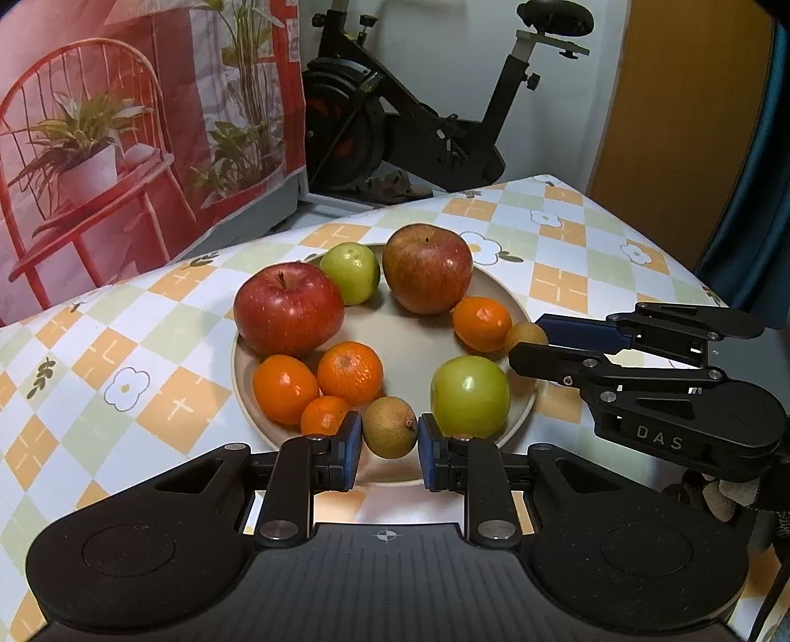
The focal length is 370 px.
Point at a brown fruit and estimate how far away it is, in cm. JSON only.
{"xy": [390, 427], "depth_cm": 14.7}
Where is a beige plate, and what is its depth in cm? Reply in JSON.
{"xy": [405, 341], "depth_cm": 25.5}
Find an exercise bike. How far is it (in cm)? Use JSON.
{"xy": [415, 114], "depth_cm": 92.0}
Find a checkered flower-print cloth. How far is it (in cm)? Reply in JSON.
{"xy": [148, 376], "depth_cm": 23.5}
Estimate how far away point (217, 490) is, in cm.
7.1
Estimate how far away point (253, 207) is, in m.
1.020
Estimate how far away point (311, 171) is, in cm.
123.8
